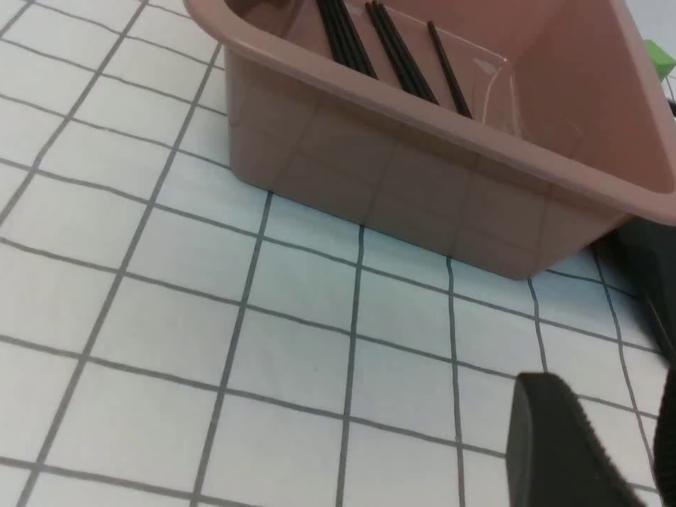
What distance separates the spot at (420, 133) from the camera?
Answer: Approximately 24.8 centimeters.
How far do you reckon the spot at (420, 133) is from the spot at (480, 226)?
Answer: Looks like 6.5 centimeters.
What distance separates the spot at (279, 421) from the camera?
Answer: The spot at (279, 421) sits about 23.1 centimeters away.
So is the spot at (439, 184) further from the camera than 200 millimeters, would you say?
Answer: Yep
